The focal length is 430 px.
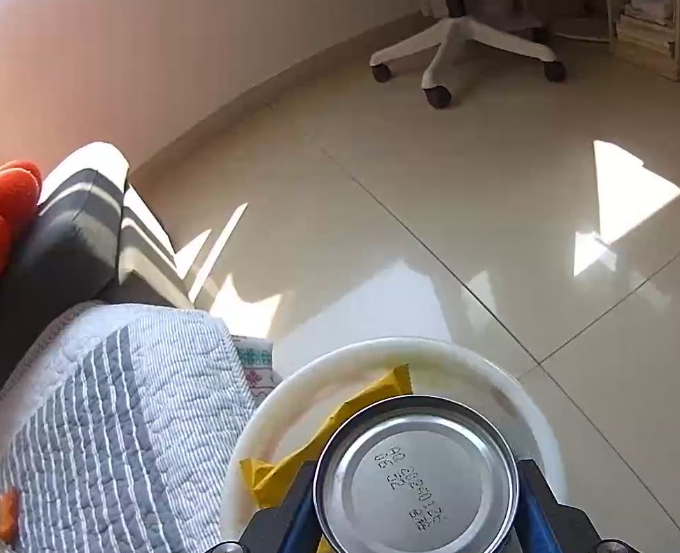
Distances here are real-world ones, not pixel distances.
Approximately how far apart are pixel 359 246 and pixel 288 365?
258 mm

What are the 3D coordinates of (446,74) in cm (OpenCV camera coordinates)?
(26.5, -57.2, 108.2)

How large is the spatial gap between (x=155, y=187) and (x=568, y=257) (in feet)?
4.529

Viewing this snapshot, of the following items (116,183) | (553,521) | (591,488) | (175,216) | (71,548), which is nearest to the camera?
(553,521)

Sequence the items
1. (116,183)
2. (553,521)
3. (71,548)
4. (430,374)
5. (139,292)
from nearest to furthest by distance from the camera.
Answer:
(553,521), (430,374), (71,548), (139,292), (116,183)

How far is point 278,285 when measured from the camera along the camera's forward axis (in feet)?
2.695

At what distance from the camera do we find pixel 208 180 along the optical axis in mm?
1284

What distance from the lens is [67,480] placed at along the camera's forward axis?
0.355 metres

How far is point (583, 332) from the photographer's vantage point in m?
0.514

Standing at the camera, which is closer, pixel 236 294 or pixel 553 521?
pixel 553 521

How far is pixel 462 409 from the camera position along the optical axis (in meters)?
0.106

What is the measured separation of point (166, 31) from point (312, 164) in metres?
0.828

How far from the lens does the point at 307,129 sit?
1226 mm

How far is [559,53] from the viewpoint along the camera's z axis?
3.500ft

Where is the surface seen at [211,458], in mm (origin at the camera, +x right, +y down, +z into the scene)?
(-103, 133, 300)

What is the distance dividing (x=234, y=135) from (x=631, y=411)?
1419 millimetres

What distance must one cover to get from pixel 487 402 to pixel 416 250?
0.519 metres

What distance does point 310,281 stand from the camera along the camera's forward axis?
2.595ft

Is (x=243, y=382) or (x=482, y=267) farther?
(x=482, y=267)

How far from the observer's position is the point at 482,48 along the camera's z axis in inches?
47.94

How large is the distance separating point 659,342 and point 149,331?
24.86 inches

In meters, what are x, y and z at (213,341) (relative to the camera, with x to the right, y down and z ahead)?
(-0.128, 0.060, 0.416)

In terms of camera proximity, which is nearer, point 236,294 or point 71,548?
point 71,548
